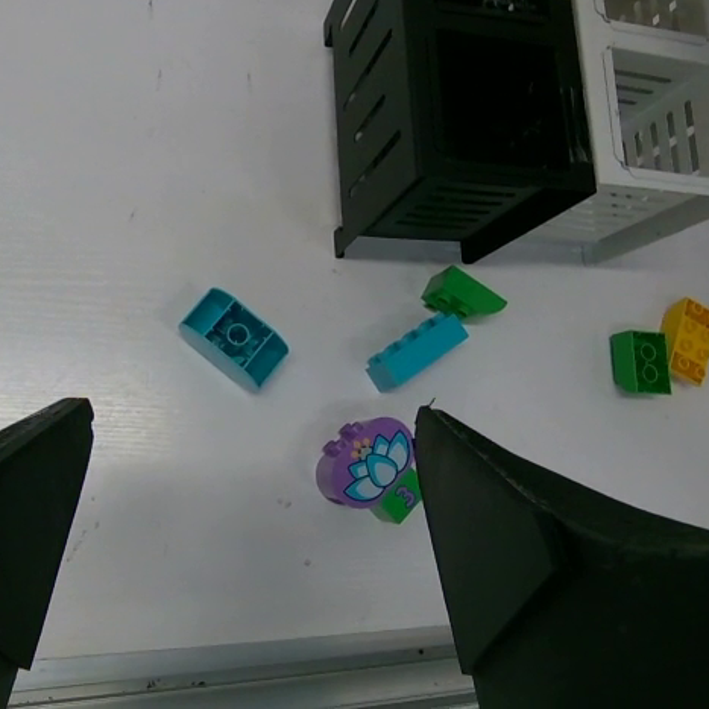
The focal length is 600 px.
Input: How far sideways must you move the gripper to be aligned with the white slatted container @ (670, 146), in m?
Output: right 0.260 meters
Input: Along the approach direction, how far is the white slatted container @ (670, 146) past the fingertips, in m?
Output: 0.263 meters
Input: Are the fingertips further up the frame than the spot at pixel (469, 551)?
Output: yes
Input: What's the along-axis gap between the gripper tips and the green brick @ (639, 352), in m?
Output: 0.197 meters
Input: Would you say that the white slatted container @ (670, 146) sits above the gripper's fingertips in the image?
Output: yes
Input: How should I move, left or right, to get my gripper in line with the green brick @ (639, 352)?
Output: right
